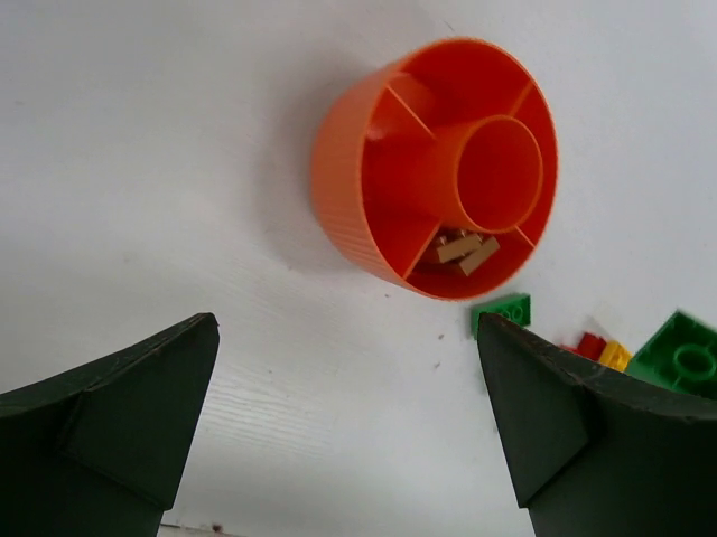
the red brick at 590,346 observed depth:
471 millimetres
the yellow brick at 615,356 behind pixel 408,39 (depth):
129 millimetres
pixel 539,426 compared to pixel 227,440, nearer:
pixel 539,426
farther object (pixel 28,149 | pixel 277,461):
pixel 277,461
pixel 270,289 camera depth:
310 millimetres
